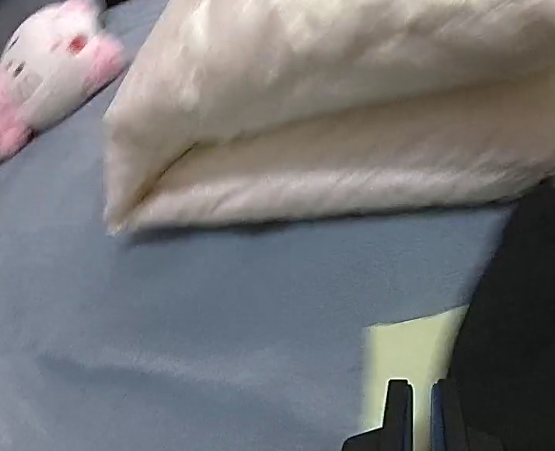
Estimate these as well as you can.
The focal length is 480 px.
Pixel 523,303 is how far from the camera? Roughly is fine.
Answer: 133 millimeters
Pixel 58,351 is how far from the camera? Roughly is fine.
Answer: 227 millimeters
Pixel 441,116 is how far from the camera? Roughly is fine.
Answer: 154 millimeters
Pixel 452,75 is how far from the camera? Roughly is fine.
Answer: 128 millimeters
